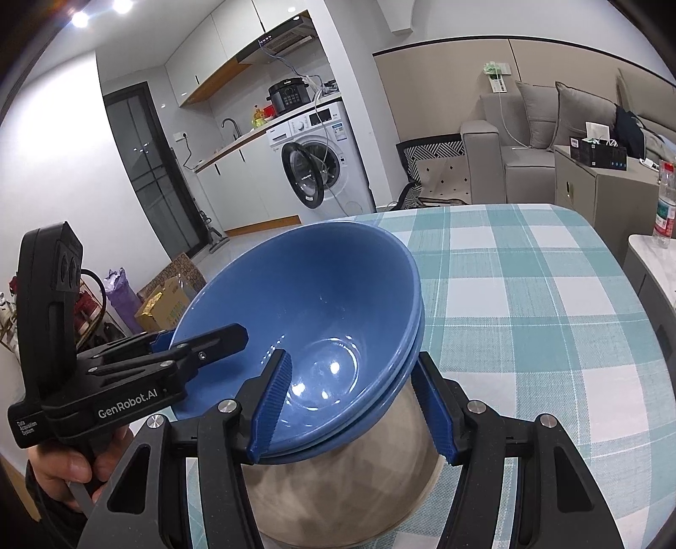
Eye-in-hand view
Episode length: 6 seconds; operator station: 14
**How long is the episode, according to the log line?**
6 seconds

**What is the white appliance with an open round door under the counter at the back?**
A washing machine

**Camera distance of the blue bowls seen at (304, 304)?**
211mm

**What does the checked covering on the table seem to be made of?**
It seems to be made of woven fabric.

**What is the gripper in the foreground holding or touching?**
It is gripping stacked blue bowls by their sides.

